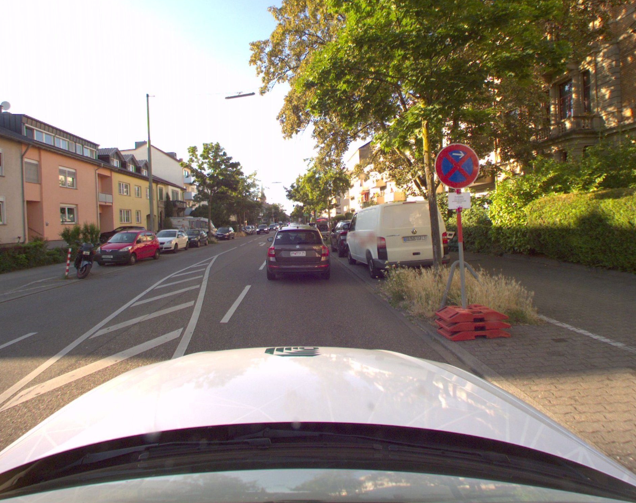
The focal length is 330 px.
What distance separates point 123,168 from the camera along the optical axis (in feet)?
117

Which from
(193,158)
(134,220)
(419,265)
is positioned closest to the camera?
(419,265)

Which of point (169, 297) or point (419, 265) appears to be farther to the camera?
point (169, 297)

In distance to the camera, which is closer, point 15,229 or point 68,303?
point 68,303

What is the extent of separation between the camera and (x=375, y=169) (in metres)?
18.8

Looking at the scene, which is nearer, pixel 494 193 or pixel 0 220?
pixel 494 193

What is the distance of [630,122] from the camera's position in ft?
47.2

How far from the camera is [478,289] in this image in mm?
5394

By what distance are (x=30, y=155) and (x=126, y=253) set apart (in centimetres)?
1609

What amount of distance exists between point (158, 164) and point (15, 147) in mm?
34474

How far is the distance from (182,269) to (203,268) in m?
0.82

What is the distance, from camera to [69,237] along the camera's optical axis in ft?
68.0

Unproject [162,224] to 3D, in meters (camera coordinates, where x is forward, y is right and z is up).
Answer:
(45.38, -22.60, 3.88)

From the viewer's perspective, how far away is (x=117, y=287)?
843cm

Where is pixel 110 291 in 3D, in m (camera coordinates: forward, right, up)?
(8.08, -5.34, -1.02)

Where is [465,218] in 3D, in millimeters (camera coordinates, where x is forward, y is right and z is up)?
(13051, 5527, 1291)

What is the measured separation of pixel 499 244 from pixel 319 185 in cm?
1415

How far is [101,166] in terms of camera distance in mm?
28733

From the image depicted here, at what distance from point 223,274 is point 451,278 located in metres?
6.55

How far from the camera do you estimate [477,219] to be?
41.0 feet

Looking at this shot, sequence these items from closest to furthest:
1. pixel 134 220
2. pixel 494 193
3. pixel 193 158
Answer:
pixel 494 193, pixel 193 158, pixel 134 220

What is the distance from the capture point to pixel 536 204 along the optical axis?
945 centimetres

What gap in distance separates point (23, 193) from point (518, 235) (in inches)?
1119
